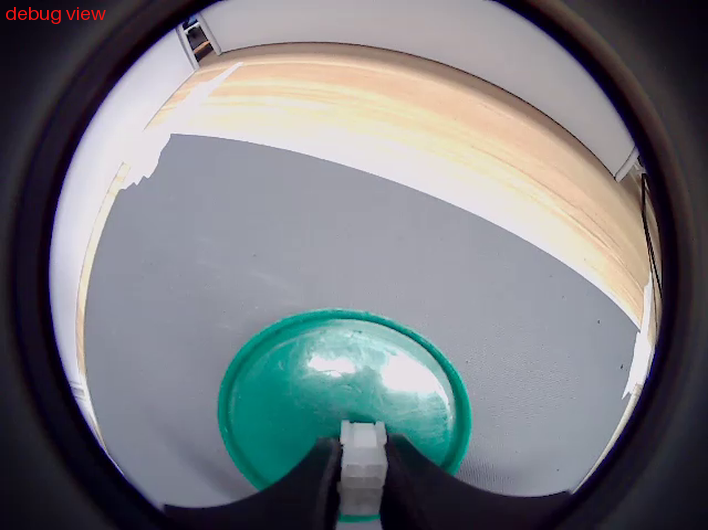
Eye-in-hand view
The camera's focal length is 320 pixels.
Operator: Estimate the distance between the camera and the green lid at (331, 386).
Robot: 0.092 m.
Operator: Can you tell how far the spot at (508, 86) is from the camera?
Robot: 0.110 m.
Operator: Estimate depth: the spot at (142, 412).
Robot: 0.097 m.
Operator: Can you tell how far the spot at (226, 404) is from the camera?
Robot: 0.091 m.
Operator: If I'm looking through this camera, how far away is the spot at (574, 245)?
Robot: 0.099 m.
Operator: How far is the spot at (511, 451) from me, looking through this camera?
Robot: 0.081 m.
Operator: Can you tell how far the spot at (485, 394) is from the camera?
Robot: 0.090 m.
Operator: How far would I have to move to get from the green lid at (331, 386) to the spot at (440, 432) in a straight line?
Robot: 0.039 m.
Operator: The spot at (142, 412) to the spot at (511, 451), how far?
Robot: 0.174 m.
